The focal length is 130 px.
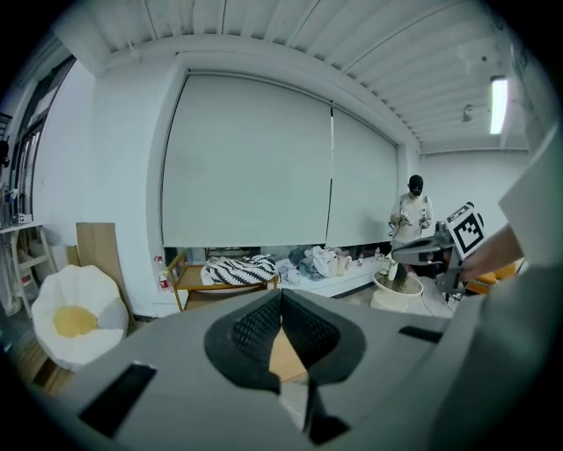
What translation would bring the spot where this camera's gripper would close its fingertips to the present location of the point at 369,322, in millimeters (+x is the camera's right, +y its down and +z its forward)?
(39, -1, -57)

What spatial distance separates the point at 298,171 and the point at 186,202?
1.117 m

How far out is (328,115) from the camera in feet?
4.401

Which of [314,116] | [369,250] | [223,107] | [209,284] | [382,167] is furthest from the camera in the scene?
[369,250]

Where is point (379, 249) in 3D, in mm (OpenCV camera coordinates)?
(1731, 444, 2001)

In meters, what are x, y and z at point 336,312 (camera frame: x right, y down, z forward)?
(0.034, 0.054, 0.070)

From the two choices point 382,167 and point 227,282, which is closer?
point 227,282

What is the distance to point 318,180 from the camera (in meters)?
1.412

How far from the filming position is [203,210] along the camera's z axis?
107.7cm

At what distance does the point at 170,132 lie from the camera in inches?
33.58

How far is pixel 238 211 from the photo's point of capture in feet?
3.881

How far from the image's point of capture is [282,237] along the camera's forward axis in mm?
1370

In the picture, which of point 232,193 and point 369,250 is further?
point 369,250

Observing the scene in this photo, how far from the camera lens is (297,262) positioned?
1.598m

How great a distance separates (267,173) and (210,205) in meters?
0.606

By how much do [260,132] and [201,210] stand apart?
921mm

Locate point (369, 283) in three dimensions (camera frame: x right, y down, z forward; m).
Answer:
(1.421, 0.939, 1.792)

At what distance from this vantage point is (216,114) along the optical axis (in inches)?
37.90

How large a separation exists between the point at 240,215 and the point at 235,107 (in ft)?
3.520

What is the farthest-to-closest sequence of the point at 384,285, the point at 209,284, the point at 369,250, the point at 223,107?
the point at 369,250, the point at 384,285, the point at 223,107, the point at 209,284

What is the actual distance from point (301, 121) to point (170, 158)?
4.465ft

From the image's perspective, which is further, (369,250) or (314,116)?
(369,250)

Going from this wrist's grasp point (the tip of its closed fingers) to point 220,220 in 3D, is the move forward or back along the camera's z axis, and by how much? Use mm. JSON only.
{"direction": "forward", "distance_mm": 1028}

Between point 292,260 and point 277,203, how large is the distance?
0.781m

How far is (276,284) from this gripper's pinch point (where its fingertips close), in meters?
0.858

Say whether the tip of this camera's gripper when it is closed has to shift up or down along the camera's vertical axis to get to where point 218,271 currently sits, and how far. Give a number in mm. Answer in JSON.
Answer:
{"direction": "down", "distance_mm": 242}

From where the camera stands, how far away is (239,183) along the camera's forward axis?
1147 mm
